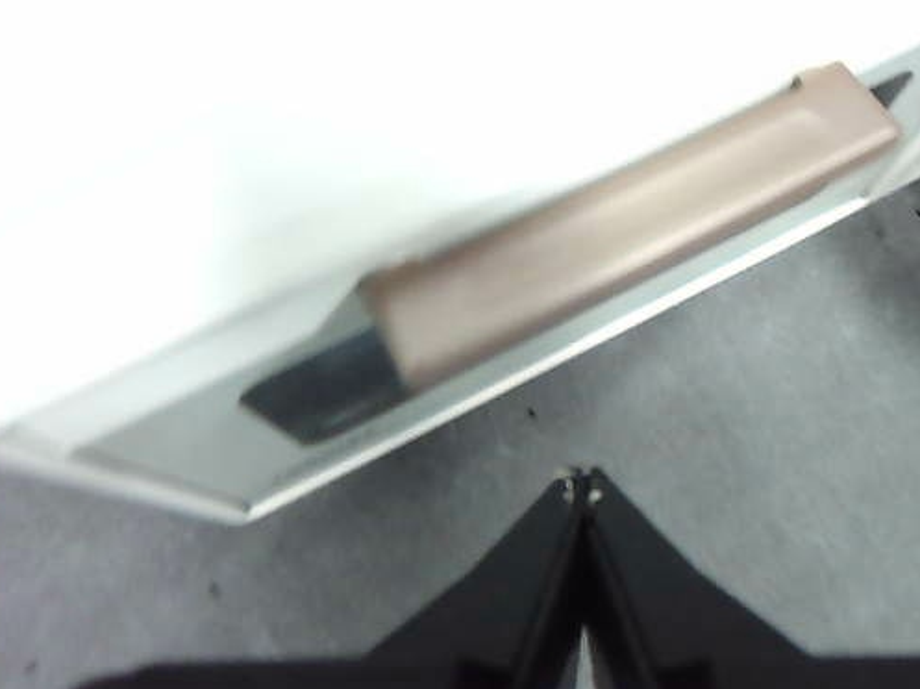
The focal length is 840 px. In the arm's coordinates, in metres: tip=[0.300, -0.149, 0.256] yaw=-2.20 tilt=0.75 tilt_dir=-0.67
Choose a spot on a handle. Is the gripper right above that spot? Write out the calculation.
Handle: pixel (624, 243)
Spot straight below the gripper: (565, 620)
Gap right in the image: about 0.011 m
Gap up in the image: about 0.072 m
Image right, in the arm's axes = (cos(yaw), sin(yaw)) = (cos(-2.20), sin(-2.20)) = (-0.589, -0.808)
Image up, in the arm's axes = (-sin(yaw), cos(yaw)) = (0.808, -0.589)
Move = gap right * image right + gap up * image up = 0.011 * (-0.589, -0.808) + 0.072 * (0.808, -0.589) = (0.052, -0.051) m
New position = tip + move = (0.300, -0.149) + (0.052, -0.051) = (0.352, -0.200) m
Length of the move = sqrt(0.052^2 + (-0.051)^2) = 0.073 m
Lined up (within 0.02 m)? 0.073 >= 0.02, so no
